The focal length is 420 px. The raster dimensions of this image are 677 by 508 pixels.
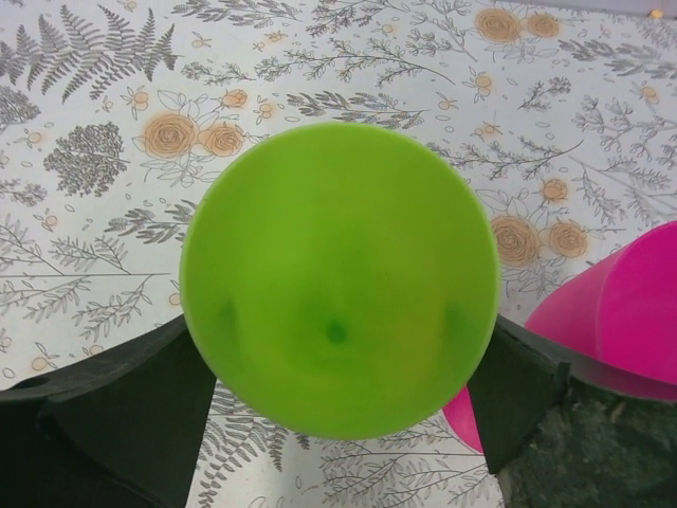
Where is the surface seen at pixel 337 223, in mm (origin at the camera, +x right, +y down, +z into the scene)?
(-1, -12, 141)

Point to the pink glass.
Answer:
(624,319)

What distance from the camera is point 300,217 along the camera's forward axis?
0.14 metres

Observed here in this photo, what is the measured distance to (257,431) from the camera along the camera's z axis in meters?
0.24

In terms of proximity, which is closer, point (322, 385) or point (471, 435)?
point (322, 385)

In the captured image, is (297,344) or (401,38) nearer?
(297,344)

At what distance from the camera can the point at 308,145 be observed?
0.12 metres

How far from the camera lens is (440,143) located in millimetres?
316

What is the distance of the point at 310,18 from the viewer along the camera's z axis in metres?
0.35

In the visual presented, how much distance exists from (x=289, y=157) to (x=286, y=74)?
0.24 metres

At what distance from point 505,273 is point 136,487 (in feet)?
0.83

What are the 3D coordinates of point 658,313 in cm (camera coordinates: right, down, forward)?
(8.3, 1.4, 10.7)

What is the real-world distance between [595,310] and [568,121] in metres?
0.28

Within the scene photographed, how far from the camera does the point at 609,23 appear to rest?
36.5 cm

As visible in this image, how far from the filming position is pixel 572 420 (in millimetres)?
75

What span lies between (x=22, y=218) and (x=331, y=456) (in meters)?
0.26

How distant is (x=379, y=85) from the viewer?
0.33m

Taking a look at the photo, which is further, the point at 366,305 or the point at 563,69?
the point at 563,69
